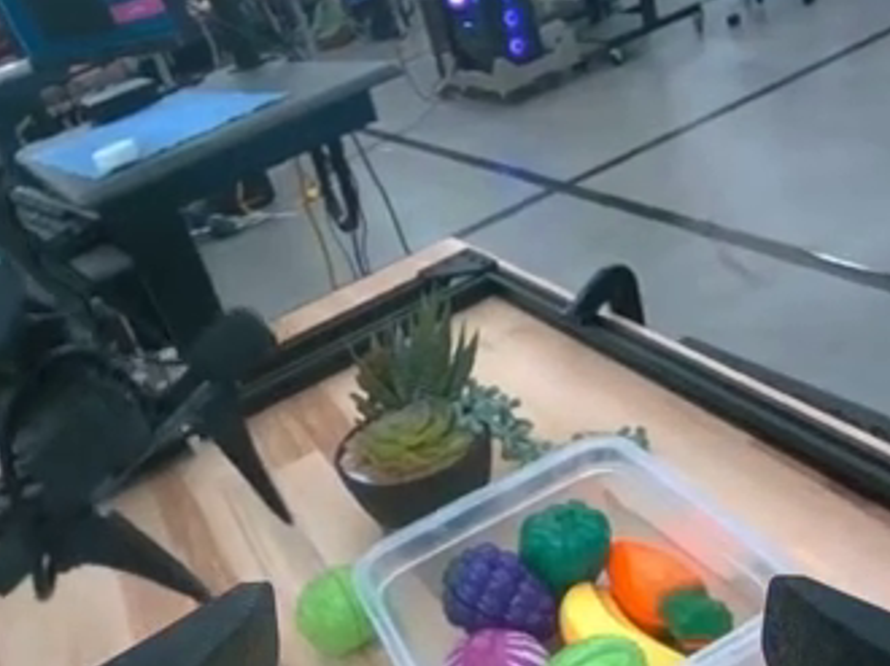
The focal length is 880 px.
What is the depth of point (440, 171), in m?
3.99
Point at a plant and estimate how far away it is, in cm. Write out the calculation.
Pixel: (411, 440)
Edges: (347, 467), (460, 423)
Apparent size = √((460 - 347)² + (467 - 423)²) = 121 px
True size ≈ 7.6 cm
Distance from the camera = focal length × true size / apparent size = 880 × 7.6 / 121 = 55.3 cm
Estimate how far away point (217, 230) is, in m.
3.83
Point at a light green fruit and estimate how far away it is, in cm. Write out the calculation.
Pixel: (333, 618)
Edges: (316, 577), (345, 653)
Apparent size = √((345 - 316)² + (653 - 577)²) = 81 px
True size ≈ 4.6 cm
Distance from the camera = focal length × true size / apparent size = 880 × 4.6 / 81 = 50.0 cm
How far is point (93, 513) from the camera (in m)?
0.43
